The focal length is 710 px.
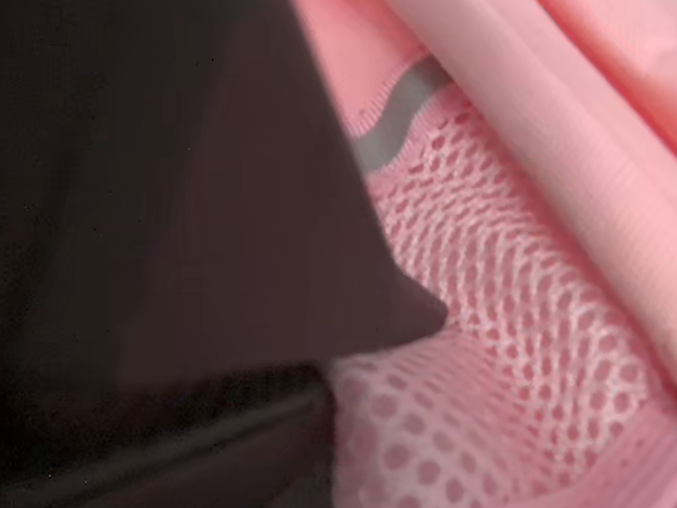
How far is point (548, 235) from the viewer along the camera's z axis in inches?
3.60

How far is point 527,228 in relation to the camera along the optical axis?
0.307 ft

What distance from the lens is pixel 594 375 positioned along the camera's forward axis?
0.08 m

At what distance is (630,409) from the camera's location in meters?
0.07

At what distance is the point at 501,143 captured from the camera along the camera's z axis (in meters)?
0.10

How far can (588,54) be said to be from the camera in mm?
110

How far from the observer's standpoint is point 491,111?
3.95 inches

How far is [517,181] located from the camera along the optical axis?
9.9 centimetres
